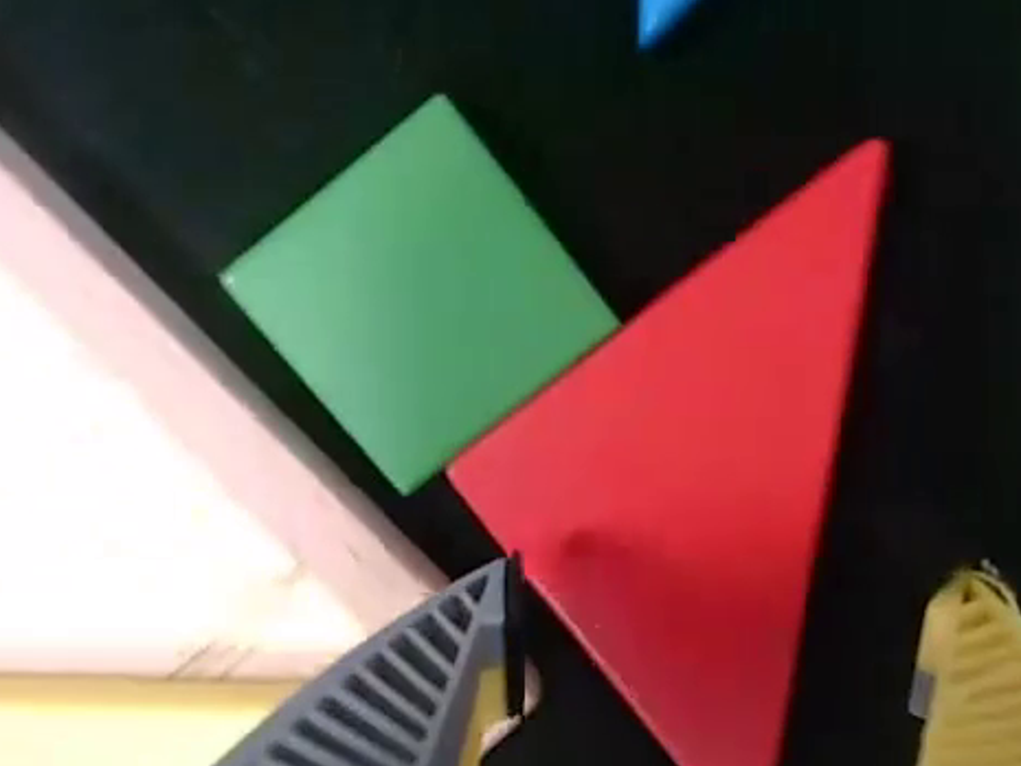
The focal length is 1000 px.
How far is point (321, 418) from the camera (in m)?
0.13
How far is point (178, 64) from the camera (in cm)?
12.2
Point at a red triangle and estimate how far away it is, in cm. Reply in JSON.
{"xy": [705, 521], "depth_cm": 12.8}
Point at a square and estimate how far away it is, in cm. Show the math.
Position in the image: (416, 288)
Edge pixels: (328, 183), (511, 410)
Apparent size = √((511 - 328)² + (410 - 183)²) = 292 px
Actual size ≈ 3.5 cm
Distance = focal length × actual size / apparent size = 1000 × 3.5 / 292 = 12.0 cm
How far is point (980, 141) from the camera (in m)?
0.12
